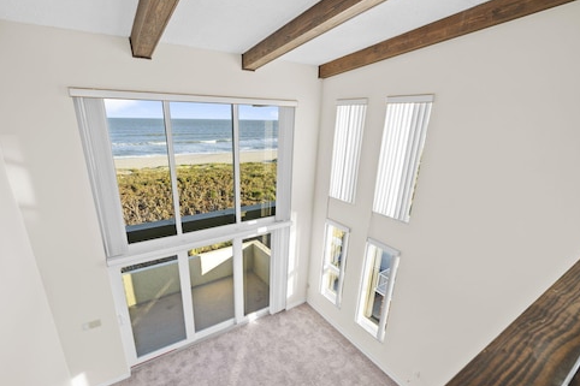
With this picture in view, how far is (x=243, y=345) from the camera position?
12.5 feet

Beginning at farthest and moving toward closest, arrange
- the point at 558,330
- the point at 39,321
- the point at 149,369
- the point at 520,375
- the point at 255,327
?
the point at 255,327
the point at 149,369
the point at 39,321
the point at 558,330
the point at 520,375

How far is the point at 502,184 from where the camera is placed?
2410 mm

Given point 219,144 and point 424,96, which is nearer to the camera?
point 424,96

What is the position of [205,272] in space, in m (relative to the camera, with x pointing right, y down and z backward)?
(-1.35, 1.24, -3.96)

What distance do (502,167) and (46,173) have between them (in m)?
4.06

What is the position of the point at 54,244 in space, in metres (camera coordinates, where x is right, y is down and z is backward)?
(-2.39, 0.53, -2.44)

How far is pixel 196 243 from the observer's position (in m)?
3.35

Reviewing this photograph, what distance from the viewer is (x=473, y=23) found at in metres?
2.38

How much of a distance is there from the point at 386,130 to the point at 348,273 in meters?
2.03

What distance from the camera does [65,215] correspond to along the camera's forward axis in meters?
2.46

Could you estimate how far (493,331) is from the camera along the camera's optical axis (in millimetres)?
2497

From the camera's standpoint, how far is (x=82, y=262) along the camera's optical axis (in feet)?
8.59

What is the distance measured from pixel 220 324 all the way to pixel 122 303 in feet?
5.14

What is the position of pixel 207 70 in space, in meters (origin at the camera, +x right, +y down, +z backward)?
(-0.96, -1.38, -3.00)

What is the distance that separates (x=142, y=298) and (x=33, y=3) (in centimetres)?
325

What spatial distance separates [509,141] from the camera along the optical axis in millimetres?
2349

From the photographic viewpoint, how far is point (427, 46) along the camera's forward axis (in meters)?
2.74

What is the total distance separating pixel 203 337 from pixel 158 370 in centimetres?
73

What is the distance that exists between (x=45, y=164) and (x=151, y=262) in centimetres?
157

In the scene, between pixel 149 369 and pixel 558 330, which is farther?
pixel 149 369

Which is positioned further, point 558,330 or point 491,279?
point 491,279

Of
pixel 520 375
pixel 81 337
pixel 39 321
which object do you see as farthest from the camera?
pixel 81 337
